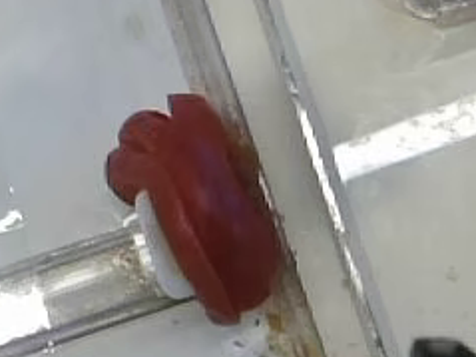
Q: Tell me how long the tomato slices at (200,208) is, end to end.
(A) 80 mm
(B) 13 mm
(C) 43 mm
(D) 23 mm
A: A
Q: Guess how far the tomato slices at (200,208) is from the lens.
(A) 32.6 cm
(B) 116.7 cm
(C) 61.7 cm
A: A
